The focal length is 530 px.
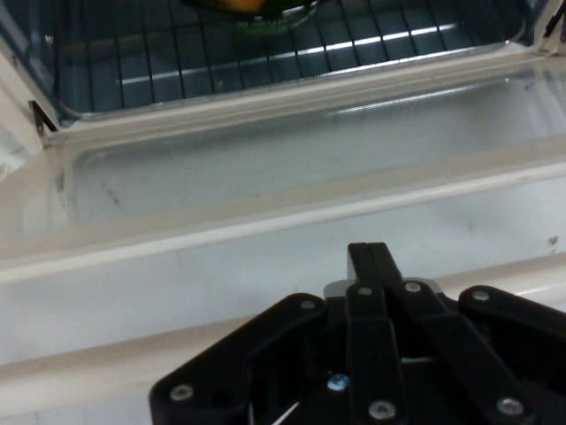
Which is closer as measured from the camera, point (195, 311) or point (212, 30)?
point (195, 311)

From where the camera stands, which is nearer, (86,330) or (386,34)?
(86,330)

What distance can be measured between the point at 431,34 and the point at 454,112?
0.070m

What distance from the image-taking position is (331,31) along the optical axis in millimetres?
466

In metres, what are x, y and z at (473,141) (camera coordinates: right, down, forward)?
(0.158, -0.059, 0.448)

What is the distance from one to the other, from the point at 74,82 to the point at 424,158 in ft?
0.966

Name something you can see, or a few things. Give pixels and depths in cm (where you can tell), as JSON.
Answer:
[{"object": "rack", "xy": [264, 53], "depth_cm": 46.1}, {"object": "glass door", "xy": [264, 177]}]

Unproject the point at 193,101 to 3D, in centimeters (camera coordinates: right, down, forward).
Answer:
(-7.0, -8.6, 41.6)

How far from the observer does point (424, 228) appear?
41.5 centimetres

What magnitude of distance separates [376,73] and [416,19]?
0.252 ft

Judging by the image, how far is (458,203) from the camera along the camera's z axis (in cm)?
42.4

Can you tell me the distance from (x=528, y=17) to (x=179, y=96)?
28.2 centimetres

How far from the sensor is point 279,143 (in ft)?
1.483

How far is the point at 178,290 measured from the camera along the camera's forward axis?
40.4cm

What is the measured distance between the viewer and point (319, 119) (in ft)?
1.516

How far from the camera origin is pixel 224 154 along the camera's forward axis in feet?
1.472

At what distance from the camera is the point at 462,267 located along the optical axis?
1.314 feet
